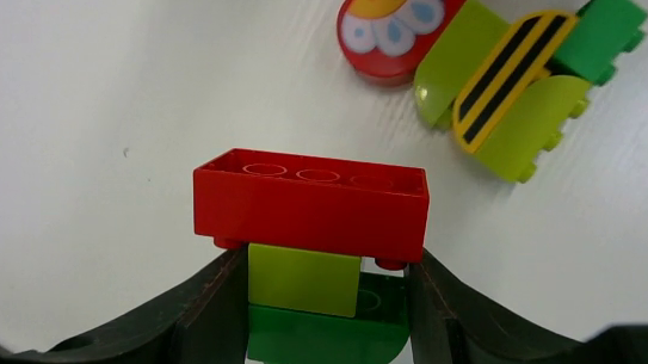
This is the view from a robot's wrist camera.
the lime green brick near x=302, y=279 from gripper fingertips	2 centimeters
